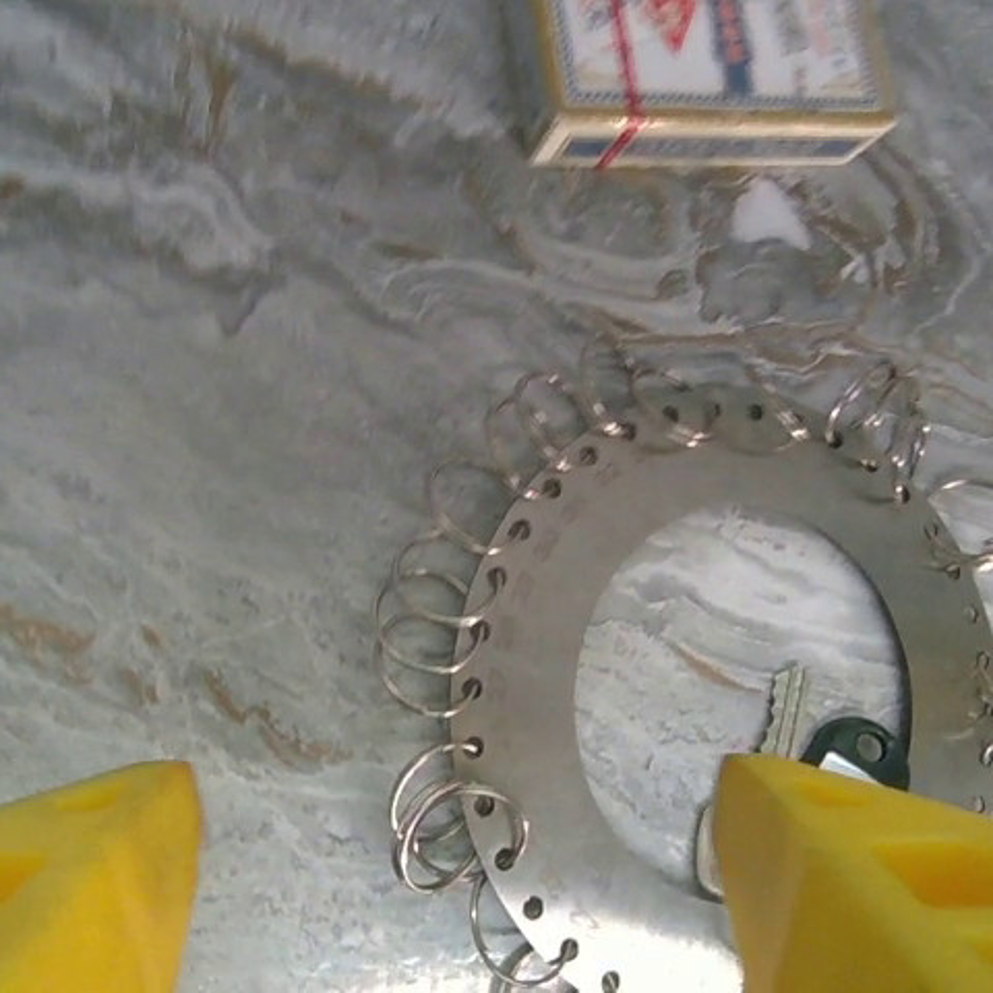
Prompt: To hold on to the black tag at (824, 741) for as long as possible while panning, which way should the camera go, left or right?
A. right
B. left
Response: A. right

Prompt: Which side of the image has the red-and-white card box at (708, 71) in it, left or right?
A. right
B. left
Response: A. right

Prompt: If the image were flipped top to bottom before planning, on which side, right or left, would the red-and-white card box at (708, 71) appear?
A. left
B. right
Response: B. right

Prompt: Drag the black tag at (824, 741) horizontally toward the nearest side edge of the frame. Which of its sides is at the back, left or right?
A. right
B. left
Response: B. left

